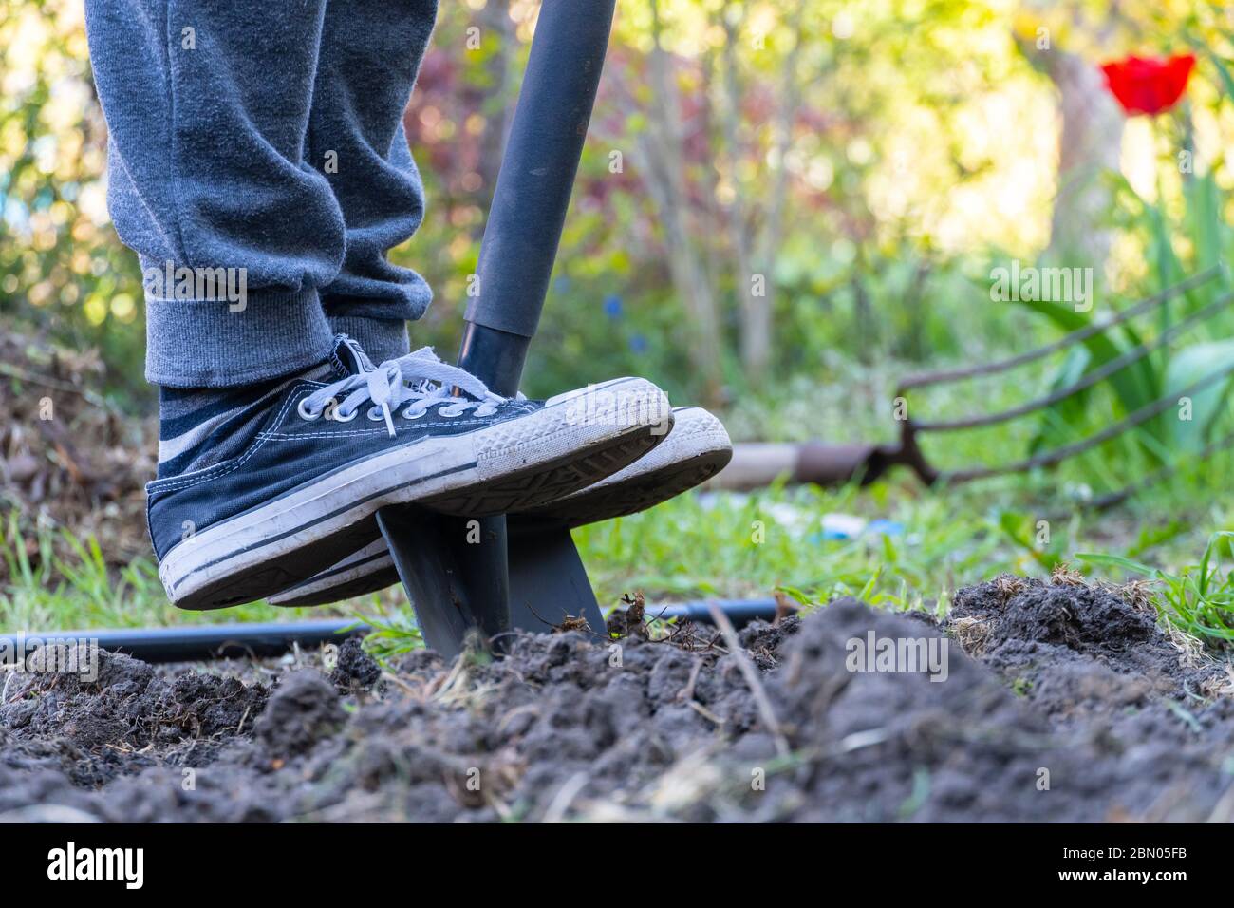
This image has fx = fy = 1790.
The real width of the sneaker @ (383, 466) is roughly 3.7 inches.
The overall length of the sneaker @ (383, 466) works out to 10.0 inches.
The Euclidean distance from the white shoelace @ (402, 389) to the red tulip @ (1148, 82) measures 37.9 inches.
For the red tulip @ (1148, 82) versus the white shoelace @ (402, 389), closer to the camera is the white shoelace.
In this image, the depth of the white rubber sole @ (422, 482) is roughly 32.9 inches.
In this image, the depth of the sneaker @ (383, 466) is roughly 33.1 inches.
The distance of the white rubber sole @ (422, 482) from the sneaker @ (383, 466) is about 0.8 inches.
